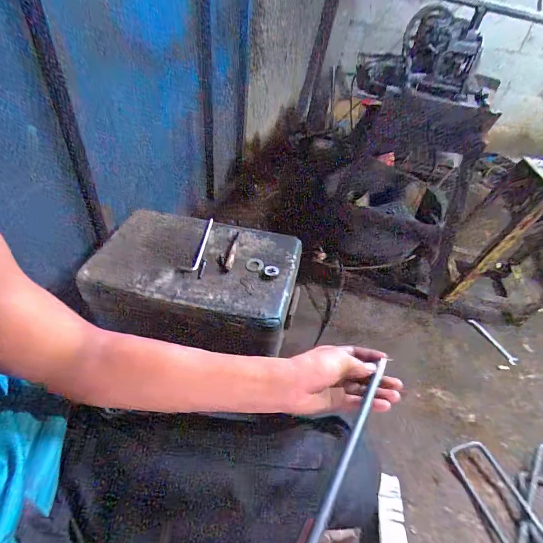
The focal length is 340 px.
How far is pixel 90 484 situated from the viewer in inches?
14.43

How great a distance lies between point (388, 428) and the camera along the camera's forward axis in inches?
36.83

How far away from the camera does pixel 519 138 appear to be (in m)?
2.293

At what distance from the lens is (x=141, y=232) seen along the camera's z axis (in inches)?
36.03

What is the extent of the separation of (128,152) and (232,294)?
1.165ft

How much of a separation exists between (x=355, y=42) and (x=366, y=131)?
4.264 ft

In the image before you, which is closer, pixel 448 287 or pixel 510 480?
pixel 510 480

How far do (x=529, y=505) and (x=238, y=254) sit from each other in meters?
0.962

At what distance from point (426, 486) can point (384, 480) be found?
41.9 centimetres

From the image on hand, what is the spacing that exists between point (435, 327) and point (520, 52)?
1647 millimetres

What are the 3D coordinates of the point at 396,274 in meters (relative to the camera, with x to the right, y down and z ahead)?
(0.486, 0.010, 1.312)

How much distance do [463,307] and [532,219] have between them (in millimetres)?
405

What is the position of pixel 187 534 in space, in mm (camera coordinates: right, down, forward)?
(-99, 308, 395)

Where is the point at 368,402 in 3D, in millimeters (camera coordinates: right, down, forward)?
(114, 153, 395)

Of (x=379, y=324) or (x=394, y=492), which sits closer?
(x=394, y=492)

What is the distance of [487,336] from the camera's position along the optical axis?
123.0 centimetres

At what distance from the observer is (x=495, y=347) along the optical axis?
3.893 feet

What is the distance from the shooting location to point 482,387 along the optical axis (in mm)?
1078

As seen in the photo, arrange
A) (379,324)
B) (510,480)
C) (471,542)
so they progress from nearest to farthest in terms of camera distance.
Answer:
(471,542)
(510,480)
(379,324)

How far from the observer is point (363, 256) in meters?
1.341

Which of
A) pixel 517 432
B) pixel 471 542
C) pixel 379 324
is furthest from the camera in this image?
pixel 379 324

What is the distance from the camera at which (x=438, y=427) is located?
0.969 meters
